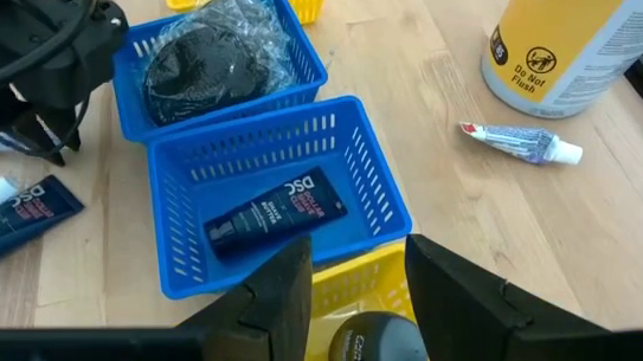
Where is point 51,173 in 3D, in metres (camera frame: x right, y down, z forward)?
(-0.221, -0.006, 0.310)

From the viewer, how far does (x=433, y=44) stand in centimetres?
39.0

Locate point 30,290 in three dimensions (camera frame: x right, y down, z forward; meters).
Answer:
(-0.206, 0.078, 0.267)

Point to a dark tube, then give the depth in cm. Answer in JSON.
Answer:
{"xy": [277, 217], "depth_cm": 27.5}

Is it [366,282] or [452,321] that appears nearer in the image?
[452,321]

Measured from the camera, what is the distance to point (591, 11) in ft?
0.843

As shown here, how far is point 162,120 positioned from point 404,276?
21.6cm

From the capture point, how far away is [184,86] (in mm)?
292

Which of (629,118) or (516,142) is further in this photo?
(629,118)

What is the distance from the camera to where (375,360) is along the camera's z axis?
15.4cm

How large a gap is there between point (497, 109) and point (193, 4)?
11.17 inches

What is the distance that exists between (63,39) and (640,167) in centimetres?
43.6

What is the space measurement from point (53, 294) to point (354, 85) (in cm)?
29.4

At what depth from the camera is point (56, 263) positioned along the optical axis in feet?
0.906

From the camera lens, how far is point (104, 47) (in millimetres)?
228

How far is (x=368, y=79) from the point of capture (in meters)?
0.366

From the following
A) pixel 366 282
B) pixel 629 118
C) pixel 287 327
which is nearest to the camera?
pixel 287 327

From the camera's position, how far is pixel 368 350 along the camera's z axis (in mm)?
161
